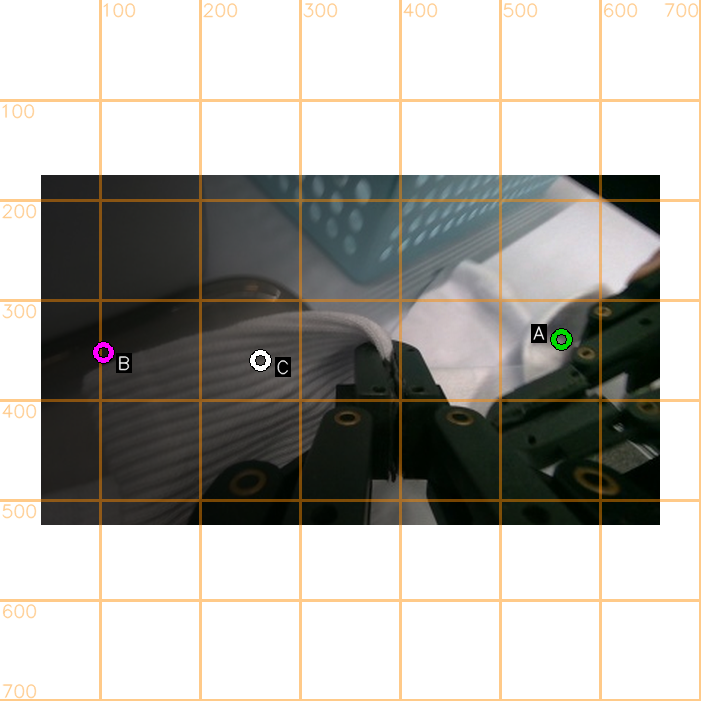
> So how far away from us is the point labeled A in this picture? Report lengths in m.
0.147 metres
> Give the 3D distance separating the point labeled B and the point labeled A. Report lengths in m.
0.201 metres
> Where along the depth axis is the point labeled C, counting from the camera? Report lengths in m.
0.102 metres
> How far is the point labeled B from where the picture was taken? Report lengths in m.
0.129 metres
